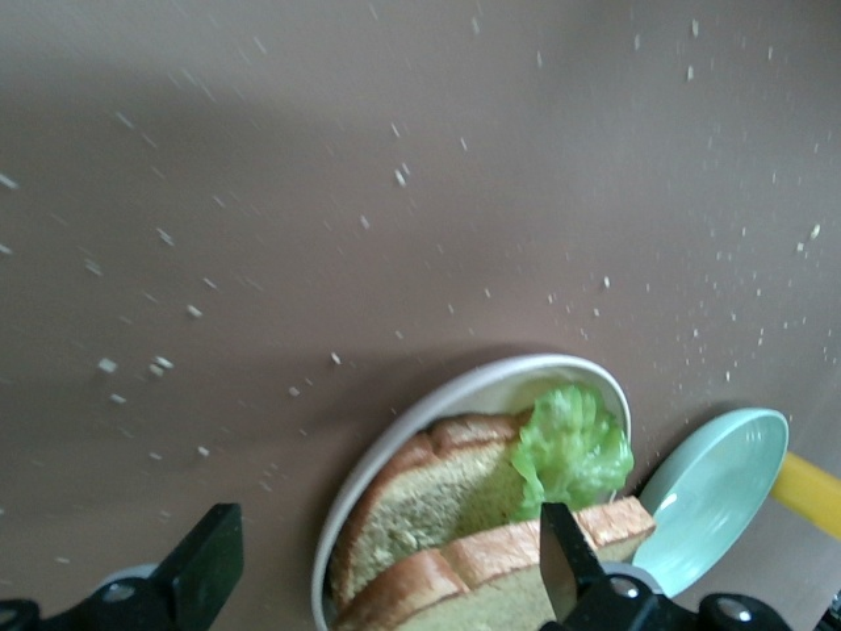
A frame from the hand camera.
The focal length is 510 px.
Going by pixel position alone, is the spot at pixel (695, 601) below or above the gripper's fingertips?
Below.

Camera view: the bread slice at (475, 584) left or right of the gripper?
Right.

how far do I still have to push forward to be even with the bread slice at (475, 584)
Roughly 2.2 cm.

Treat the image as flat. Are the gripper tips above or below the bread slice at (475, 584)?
Above.

